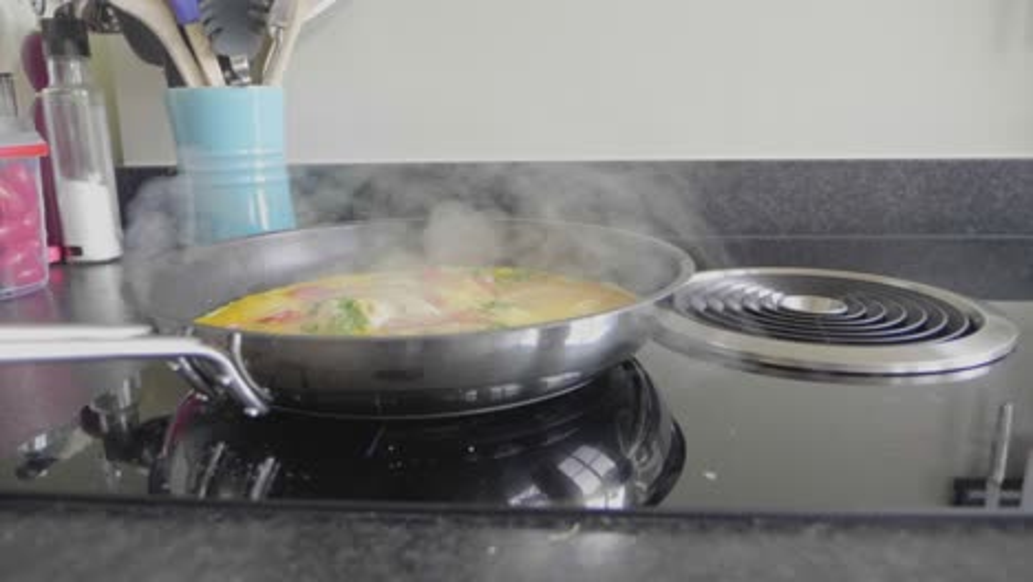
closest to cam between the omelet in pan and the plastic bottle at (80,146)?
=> the omelet in pan
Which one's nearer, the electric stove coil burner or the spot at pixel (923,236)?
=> the electric stove coil burner
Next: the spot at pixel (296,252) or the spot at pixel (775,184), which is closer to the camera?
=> the spot at pixel (296,252)
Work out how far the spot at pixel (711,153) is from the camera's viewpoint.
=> 793 millimeters
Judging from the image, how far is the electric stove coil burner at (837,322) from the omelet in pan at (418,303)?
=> 242 millimeters
